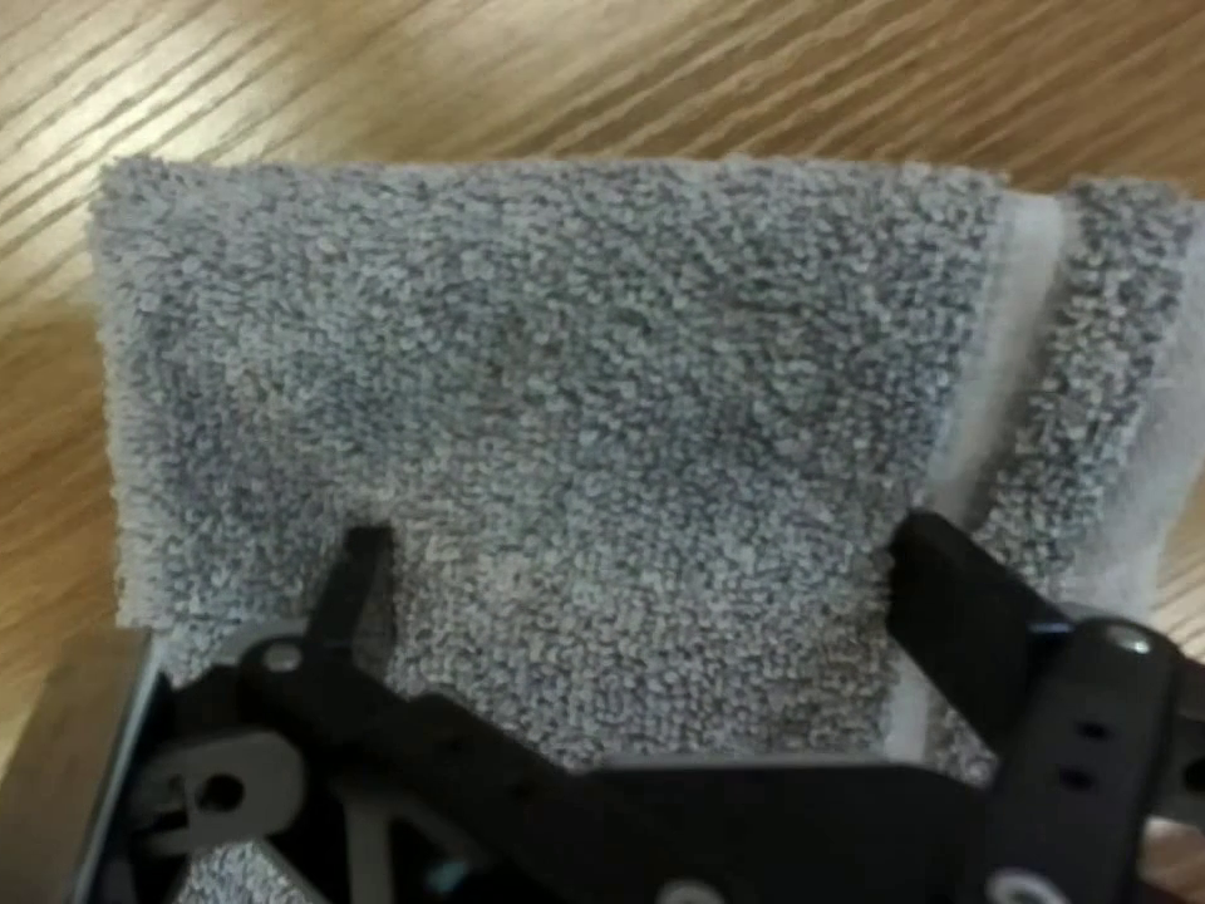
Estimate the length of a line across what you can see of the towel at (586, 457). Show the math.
Actual size ≈ 18.5 cm
Edge pixels: (108, 440), (1194, 480)
Size in the image = √((1194 − 108)² + (480 − 440)²) = 1087 px
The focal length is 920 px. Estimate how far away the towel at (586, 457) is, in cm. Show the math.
Distance = focal length × actual size ÷ size in the image = 920 × 18.5 ÷ 1087 = 15.7 cm
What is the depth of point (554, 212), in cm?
14.9
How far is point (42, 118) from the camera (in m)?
0.163
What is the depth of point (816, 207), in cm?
14.7
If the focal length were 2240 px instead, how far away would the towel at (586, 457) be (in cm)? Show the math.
Distance = focal length × actual size ÷ size in the image = 2240 × 18.5 ÷ 1087 = 38.1 cm
